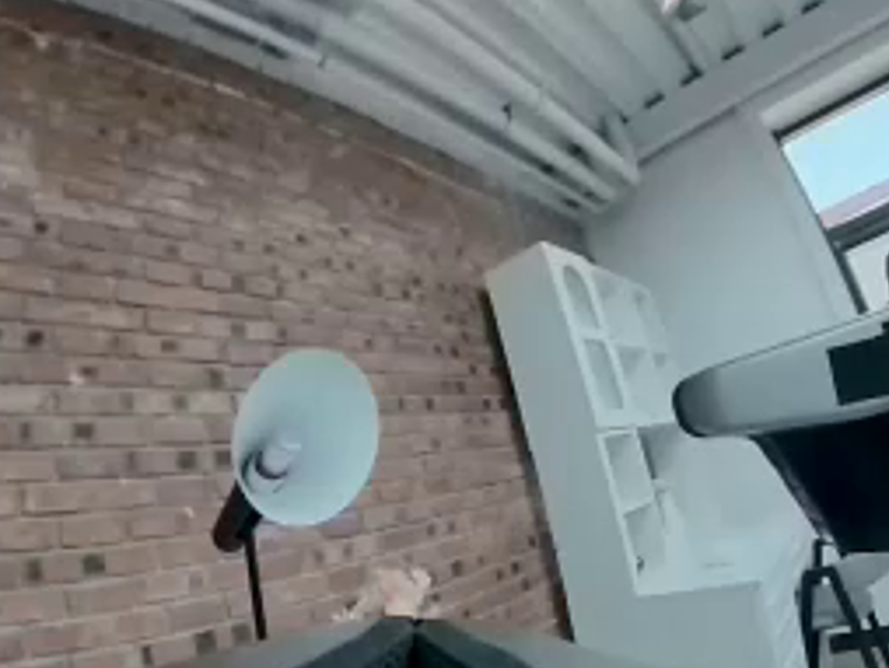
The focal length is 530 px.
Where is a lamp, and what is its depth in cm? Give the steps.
Position in the image: (302, 445)
Edges: (233, 452), (332, 517)
Apparent size = √((332 − 233)² + (517 − 452)²) = 118 px
Actual size ≈ 11.1 cm
Depth = focal length × actual size ÷ apparent size = 530 × 11.1 ÷ 118 = 49.9 cm
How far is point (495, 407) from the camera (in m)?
1.765
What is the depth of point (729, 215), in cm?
238.3
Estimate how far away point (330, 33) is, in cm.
145.5
